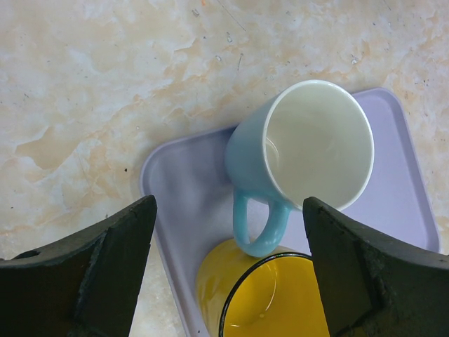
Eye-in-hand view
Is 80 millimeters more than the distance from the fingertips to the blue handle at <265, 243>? Yep
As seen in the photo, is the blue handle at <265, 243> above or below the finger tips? Below
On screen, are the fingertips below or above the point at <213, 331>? Above
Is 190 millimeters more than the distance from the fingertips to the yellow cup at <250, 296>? Yep
